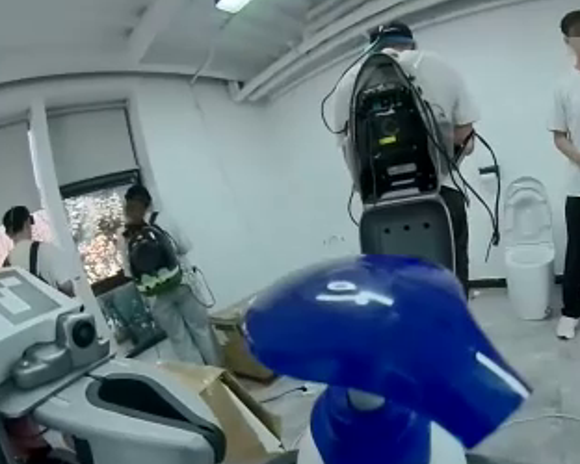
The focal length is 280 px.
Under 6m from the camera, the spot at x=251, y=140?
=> yes
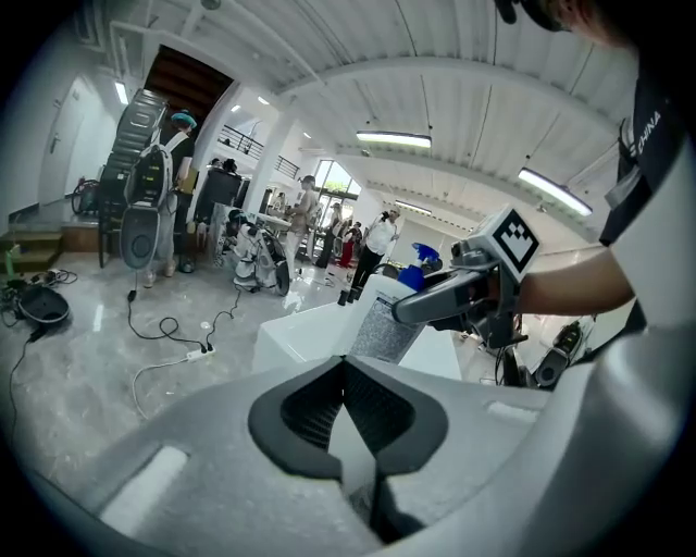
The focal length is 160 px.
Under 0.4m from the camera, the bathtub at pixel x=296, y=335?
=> no
